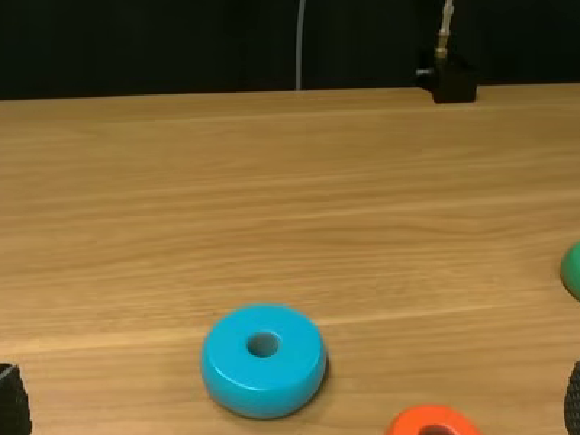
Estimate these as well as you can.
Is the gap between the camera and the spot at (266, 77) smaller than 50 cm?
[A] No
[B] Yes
[A]
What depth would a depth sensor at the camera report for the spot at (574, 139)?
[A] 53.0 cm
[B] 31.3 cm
[A]
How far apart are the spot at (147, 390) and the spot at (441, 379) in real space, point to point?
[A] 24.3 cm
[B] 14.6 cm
[B]
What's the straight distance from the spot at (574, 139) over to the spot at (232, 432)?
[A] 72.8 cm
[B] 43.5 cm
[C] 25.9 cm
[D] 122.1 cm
[B]
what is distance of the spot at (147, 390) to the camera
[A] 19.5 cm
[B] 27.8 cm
[B]
